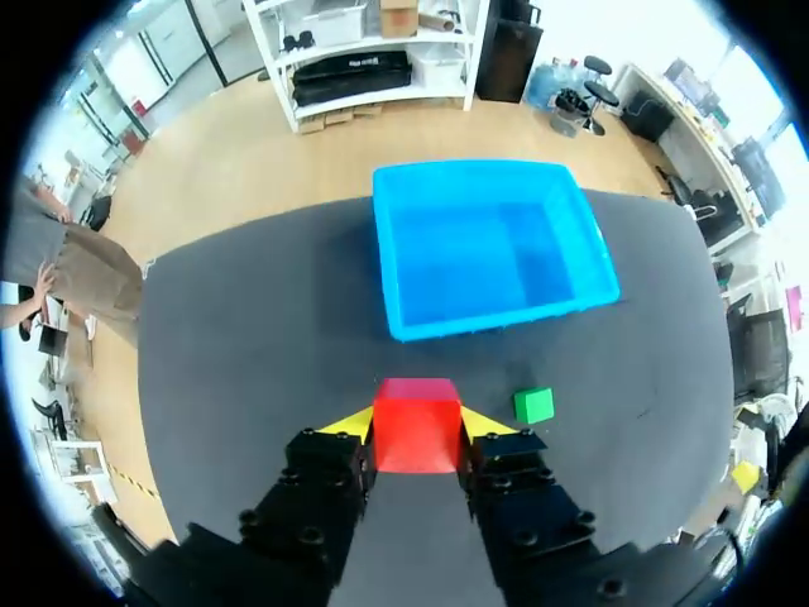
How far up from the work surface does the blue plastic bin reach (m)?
0.073
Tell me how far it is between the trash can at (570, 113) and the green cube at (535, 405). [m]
1.875
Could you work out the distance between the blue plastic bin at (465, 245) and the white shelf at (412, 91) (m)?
1.537
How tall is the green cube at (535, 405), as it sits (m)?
0.028
